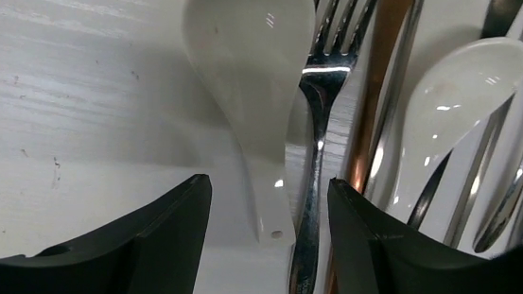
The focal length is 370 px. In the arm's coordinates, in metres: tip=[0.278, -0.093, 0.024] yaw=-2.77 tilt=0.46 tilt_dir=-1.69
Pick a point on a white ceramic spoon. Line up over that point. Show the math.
White ceramic spoon: pixel (248, 21)
Spot straight below the gripper: (260, 169)
Gap right in the picture ≈ -0.004 m
Gap up in the picture ≈ 0.063 m
Picture right, in the arm's axes = (cos(yaw), sin(yaw)) = (cos(-2.77), sin(-2.77)) = (-0.932, -0.363)
Picture up, in the arm's axes = (-sin(yaw), cos(yaw)) = (0.363, -0.932)
Move = gap right × picture right + gap up × picture up = -0.004 × (-0.932, -0.363) + 0.063 × (0.363, -0.932) = (0.027, -0.057) m
Goal = tip + move = (0.278, -0.093) + (0.027, -0.057) = (0.305, -0.150) m
Distance to move = √(0.027² + (-0.057)²) = 0.063 m
Lined up to begin with (within 0.02 m)? 0.063 ≥ 0.02, so no
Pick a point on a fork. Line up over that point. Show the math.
Fork: pixel (334, 55)
Spot straight below the gripper: (260, 169)
Gap right in the picture ≈ 0.030 m
Gap up in the picture ≈ 0.047 m
Picture right, in the arm's axes = (cos(yaw), sin(yaw)) = (cos(-2.77), sin(-2.77)) = (-0.932, -0.363)
Picture up, in the arm's axes = (-sin(yaw), cos(yaw)) = (0.363, -0.932)
Move = gap right × picture right + gap up × picture up = 0.030 × (-0.932, -0.363) + 0.047 × (0.363, -0.932) = (-0.011, -0.055) m
Goal = tip + move = (0.278, -0.093) + (-0.011, -0.055) = (0.267, -0.148) m
Distance to move = √((-0.011)² + (-0.055)²) = 0.056 m
Lined up to begin with (within 0.02 m)? 0.056 ≥ 0.02, so no
